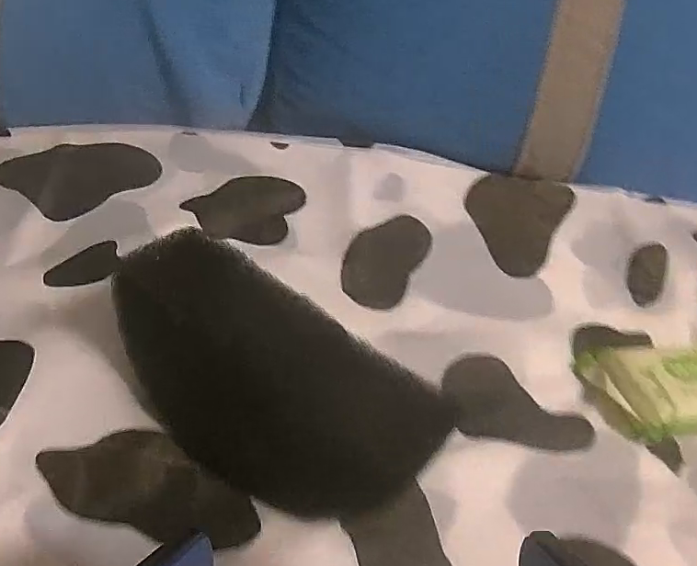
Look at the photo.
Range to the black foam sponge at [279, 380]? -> around 0.210 m
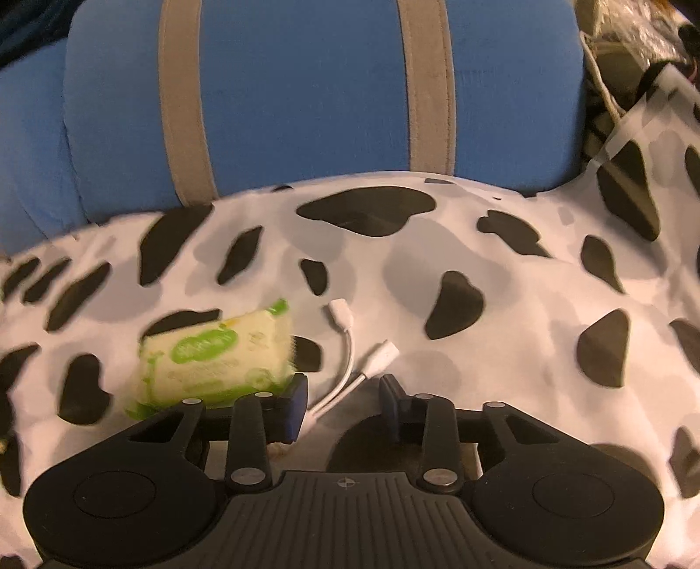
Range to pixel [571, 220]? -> around 0.247 m
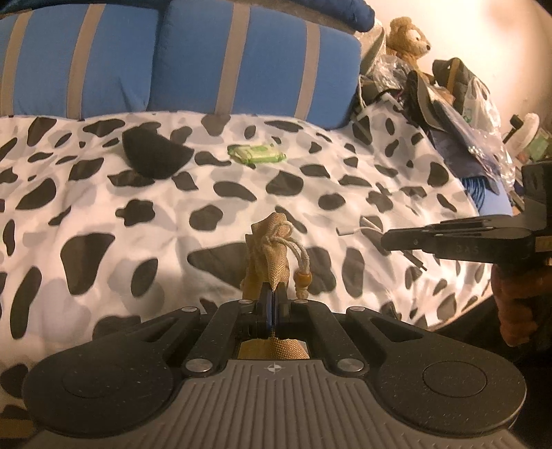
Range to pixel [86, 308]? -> around 0.214 m
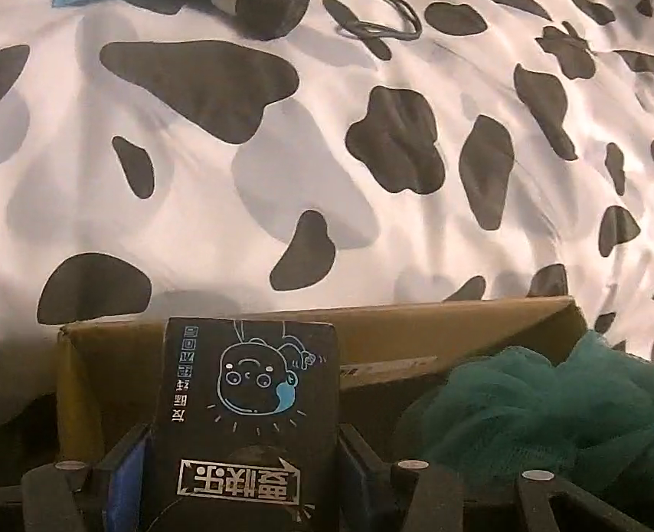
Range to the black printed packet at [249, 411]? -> around 0.138 m
